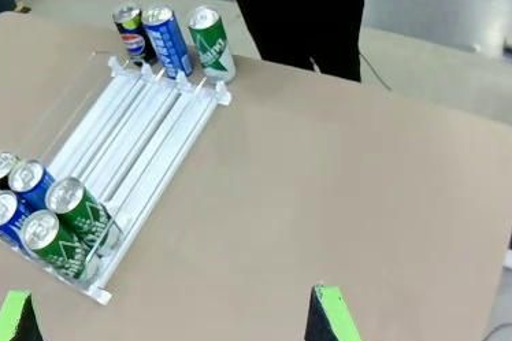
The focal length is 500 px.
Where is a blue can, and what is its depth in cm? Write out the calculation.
Pixel: (30, 180)
Edge pixels: (21, 197), (46, 172)
Size in the image = sqrt((46 - 21)^2 + (197 - 172)^2) = 35 px
Physical size ≈ 4.6 cm
Depth = focal length * physical size / size in the image = 500 * 4.6 / 35 = 65.7 cm
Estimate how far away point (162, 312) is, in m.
0.615
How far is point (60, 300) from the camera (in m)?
0.664
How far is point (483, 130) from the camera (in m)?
0.631
